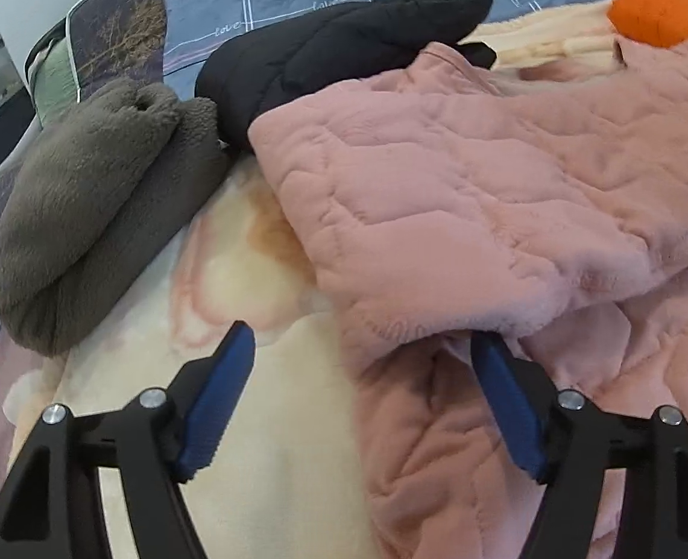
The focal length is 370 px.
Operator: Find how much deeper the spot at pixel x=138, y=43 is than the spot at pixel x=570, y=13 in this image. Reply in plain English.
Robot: The front-to-back separation from the spot at pixel x=570, y=13 back to the spot at pixel x=138, y=43 is 35.6 cm.
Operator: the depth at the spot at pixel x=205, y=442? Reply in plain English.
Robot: Seen from the camera, the spot at pixel x=205, y=442 lies at a depth of 7.4 cm.
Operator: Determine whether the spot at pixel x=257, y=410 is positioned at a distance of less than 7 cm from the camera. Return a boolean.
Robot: False
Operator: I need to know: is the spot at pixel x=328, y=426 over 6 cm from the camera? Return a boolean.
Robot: True
